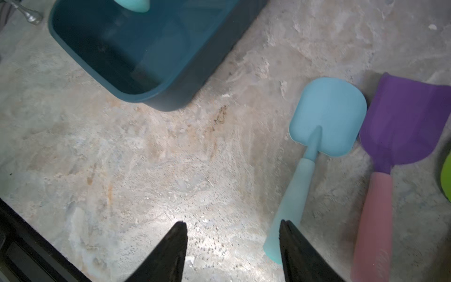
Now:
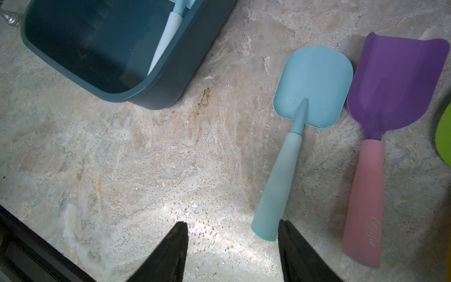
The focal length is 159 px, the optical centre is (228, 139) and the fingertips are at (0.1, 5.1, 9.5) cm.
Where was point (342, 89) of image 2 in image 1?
[355, 121]
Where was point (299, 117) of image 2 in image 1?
[313, 144]
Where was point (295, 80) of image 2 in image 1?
[310, 108]
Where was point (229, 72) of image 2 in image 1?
[246, 92]
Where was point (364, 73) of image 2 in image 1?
[376, 110]
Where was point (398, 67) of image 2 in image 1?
[409, 107]
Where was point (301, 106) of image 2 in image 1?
[315, 133]
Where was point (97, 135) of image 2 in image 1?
[111, 141]
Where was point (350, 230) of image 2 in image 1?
[358, 257]
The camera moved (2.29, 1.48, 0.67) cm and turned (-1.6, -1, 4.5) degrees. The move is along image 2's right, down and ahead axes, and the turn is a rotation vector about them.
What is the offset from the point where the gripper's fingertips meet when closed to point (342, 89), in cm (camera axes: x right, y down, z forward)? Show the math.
Same point in image 1: (355, 121)
Lens distortion: small, but non-square pixels can throw off triangulation
Depth by eye ~ 16.8 cm
Right of the camera ~ 12.0 cm
Down from the camera ~ -5.0 cm
From the fingertips = (right, down, depth) - fingertips = (12.0, -5.0, 16.8) - (0.1, 5.1, 9.5) = (11.9, -10.1, 7.3) cm
Between the fingers? no
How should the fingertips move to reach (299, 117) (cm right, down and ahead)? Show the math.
Same point in image 1: (313, 144)
Lens distortion: small
With the camera's turn undone = (313, 144) rotated by (1.6, 1, -4.5) degrees = (317, 133)
Parallax in x = 317 - 299 = 18 px
Pixels from centre = 317 - 228 = 89 px
Depth = (focal length * move right - pixels from centre * move ahead) / parallax = (159 * 2.29 - 89 * 0.67) / 18 = (364.11 - 59.63) / 18 = 304.48 / 18 = 16.9 cm
Right of the camera = (x - centre x) * depth / focal length = (299 - 228) * 16.9 / 159 = 7.5 cm
Down from the camera = (y - centre y) * depth / focal length = (117 - 139) * 16.9 / 159 = -2.3 cm
From the fingertips = (right, down, depth) - fingertips = (7.5, -2.3, 16.9) - (0.1, 5.1, 9.5) = (7.4, -7.4, 7.4) cm
Between the fingers? no
